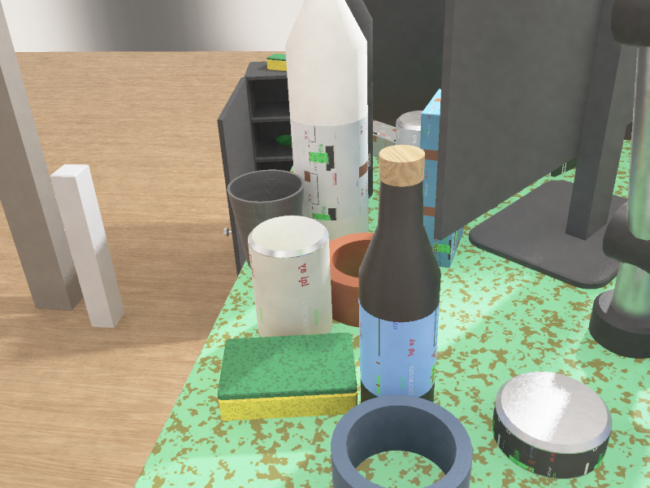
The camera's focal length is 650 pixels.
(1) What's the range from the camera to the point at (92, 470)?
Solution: It's roughly 1.600 m from the lens.
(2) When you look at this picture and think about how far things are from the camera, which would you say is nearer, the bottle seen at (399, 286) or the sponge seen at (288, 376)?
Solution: That would be the bottle.
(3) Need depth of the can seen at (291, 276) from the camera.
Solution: Close to 0.569 m.
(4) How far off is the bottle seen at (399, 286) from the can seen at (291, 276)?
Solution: ~0.147 m
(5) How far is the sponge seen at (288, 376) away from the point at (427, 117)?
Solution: Somewhere around 0.295 m.
